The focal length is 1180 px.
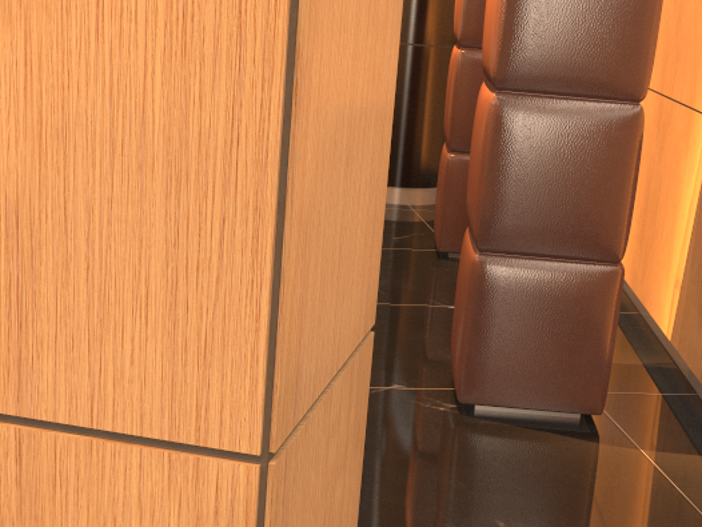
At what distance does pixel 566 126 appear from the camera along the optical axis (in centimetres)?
345

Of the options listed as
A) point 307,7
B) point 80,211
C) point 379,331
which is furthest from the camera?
point 379,331

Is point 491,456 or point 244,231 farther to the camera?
point 491,456

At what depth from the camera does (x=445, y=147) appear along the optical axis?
5867mm

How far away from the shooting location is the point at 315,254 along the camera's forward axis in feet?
3.26

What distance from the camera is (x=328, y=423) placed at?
1137 millimetres

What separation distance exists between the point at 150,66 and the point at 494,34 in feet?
8.72

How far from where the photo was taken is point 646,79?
11.2ft

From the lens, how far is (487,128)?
137 inches

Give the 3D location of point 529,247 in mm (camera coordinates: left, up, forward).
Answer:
(-536, 48, 3549)

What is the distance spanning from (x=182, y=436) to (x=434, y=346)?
135 inches

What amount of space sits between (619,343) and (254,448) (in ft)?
12.5

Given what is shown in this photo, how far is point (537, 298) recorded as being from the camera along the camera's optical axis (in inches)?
141

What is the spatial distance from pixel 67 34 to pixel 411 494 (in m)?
2.36

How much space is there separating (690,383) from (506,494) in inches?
51.4

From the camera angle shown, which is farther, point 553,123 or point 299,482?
point 553,123

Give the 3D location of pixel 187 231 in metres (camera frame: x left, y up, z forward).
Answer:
(0.12, 0.02, 0.91)

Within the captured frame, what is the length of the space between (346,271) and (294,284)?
195 millimetres

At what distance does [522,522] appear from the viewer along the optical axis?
2.98m

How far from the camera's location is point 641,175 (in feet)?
16.4

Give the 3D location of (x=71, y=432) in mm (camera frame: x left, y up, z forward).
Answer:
(229, -139, 977)

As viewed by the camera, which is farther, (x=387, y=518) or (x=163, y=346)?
(x=387, y=518)

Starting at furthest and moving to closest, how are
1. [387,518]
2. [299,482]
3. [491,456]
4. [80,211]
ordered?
[491,456] > [387,518] > [299,482] > [80,211]
